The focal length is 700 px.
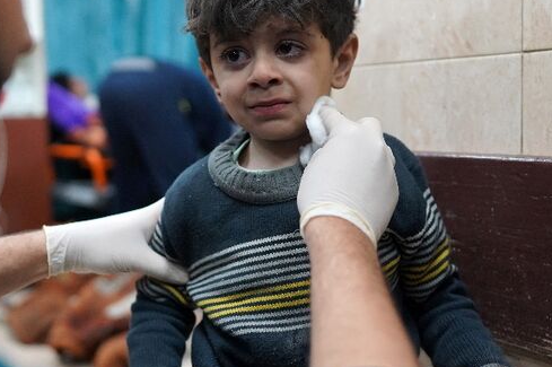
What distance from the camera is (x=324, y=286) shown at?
0.54 metres

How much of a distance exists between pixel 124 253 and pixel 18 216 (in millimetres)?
2722

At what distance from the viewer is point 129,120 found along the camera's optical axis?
89.4 inches

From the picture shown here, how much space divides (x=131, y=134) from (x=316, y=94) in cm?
155

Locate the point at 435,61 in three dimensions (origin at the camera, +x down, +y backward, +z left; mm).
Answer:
(-184, -1052, -240)

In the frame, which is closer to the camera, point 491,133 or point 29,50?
point 29,50

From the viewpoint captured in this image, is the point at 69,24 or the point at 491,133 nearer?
the point at 491,133

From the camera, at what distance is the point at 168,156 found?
222cm

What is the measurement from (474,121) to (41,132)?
2.86 meters

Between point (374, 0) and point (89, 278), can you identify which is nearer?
point (374, 0)

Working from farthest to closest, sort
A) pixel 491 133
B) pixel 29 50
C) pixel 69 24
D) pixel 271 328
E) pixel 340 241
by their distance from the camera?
pixel 69 24 > pixel 491 133 > pixel 271 328 > pixel 340 241 > pixel 29 50

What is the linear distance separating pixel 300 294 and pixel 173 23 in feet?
14.3

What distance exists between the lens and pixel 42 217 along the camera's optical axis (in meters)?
3.52

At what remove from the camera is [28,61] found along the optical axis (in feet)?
11.2

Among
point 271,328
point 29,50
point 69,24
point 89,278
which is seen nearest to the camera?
point 29,50

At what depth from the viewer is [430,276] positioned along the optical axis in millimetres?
832

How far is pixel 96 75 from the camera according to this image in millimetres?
4603

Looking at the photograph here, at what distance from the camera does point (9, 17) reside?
423 millimetres

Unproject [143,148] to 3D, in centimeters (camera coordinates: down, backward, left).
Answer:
(-11, -223, 42)

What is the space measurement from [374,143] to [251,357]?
0.28m

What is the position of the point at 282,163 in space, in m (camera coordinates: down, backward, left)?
(-0.02, -0.85, -0.01)

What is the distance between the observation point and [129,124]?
2.28 meters

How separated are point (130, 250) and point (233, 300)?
183mm
